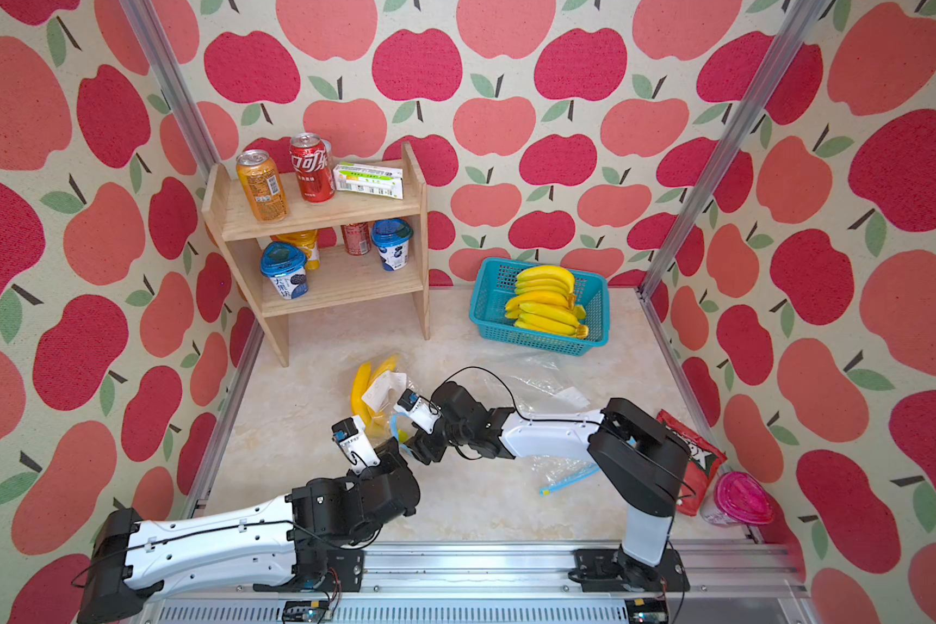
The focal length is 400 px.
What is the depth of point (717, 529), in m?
0.80
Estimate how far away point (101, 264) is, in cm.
65.0
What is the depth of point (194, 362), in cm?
91.0
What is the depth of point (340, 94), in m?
0.86
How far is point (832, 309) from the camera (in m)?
0.68
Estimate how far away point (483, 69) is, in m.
0.83
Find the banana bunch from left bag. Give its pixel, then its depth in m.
(544, 282), 1.113 m
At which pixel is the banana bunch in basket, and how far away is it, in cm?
(546, 302), 110.8 cm
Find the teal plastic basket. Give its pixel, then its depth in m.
(493, 283), 1.202 m
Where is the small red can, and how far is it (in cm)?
(357, 238), 96.2 cm
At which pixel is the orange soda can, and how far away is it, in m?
(259, 173), 0.668 m
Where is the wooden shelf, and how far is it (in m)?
(341, 280), 0.974 m
